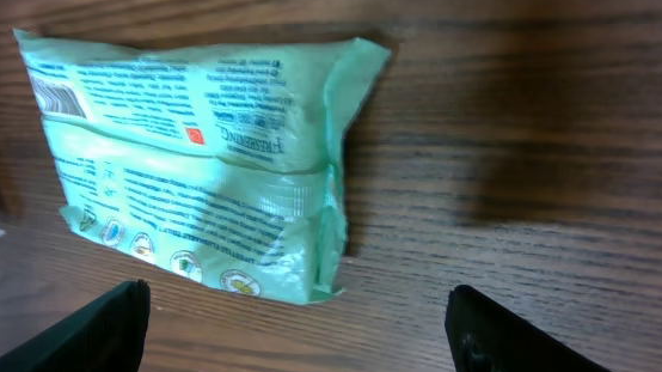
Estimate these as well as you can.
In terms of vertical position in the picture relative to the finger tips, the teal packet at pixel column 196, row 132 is further up.
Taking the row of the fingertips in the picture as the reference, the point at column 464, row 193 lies above it.
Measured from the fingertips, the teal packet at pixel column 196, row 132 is 52 mm away.
